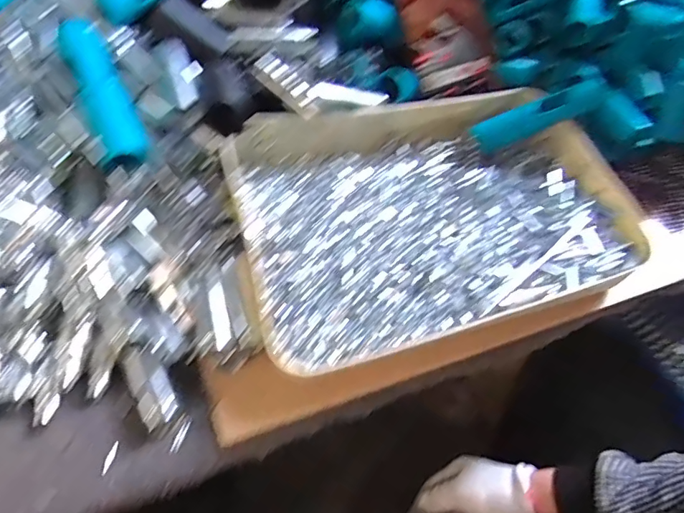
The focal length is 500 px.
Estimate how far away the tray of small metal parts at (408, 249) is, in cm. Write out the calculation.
Endpoints: (255, 289), (637, 203)
True size ≈ 33.5 cm
Size in pixels = √((637 - 255)² + (289 - 203)²) = 392 px
Distance = focal length · true size / size in pixels = 500 · 33.5 / 392 = 42.7 cm
